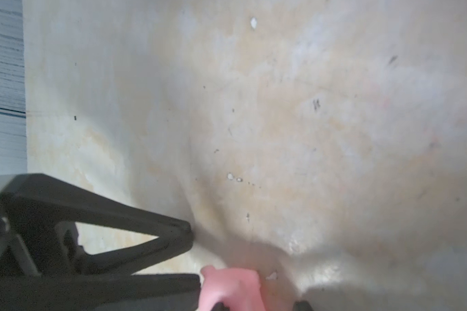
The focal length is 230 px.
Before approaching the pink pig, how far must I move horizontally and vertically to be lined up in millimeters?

17 millimeters to the left, then 12 millimeters up.

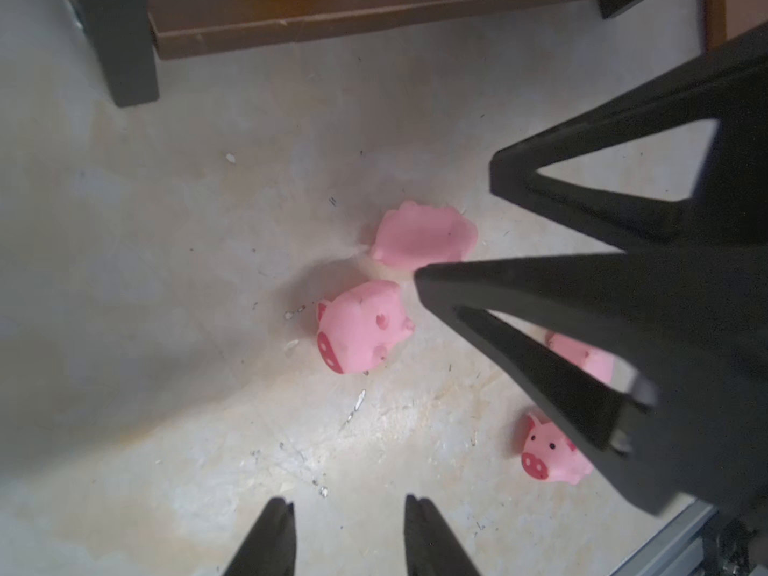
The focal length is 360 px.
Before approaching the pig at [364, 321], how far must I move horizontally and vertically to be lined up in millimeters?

11 millimeters to the right, then 18 millimeters up.

